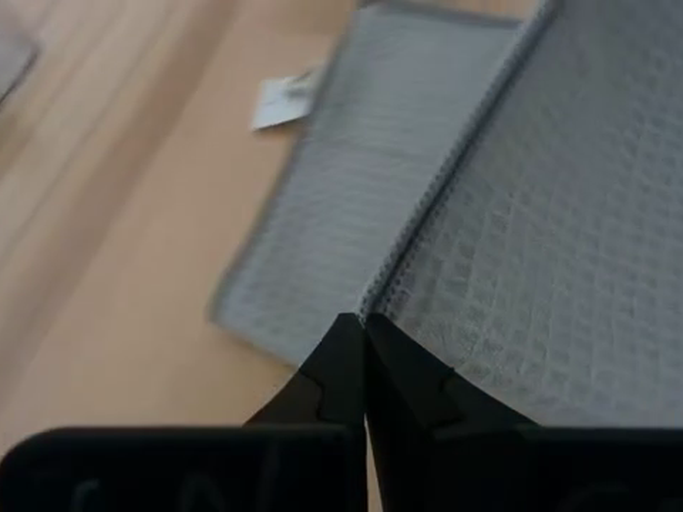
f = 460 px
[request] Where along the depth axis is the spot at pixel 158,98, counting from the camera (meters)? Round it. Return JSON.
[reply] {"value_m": 0.26}
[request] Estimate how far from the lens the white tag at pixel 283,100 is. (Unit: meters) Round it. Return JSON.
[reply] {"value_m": 0.24}
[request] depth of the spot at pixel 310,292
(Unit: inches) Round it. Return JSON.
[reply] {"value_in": 8}
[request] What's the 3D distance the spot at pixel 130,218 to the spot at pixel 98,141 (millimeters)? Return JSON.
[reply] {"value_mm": 59}
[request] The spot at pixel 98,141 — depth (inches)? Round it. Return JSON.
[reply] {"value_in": 10}
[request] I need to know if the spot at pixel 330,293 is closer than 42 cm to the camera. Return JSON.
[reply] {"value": true}
